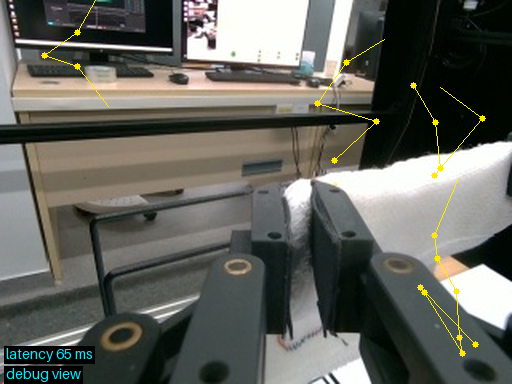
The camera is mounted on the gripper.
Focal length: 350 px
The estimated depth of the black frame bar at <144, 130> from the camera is 95 centimetres.
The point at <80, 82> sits 119 centimetres from the camera.
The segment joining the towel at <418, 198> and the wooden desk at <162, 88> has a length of 127 centimetres.
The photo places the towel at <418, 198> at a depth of 12 centimetres.
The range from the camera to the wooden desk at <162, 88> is 127 centimetres.
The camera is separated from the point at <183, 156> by 142 centimetres.
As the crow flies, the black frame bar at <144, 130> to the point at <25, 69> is 66 centimetres.
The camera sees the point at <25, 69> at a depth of 125 centimetres.
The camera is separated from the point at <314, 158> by 173 centimetres.
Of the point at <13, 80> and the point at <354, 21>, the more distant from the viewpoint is the point at <354, 21>.
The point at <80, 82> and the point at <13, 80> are 19 centimetres apart.
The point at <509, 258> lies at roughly 129 centimetres from the camera.
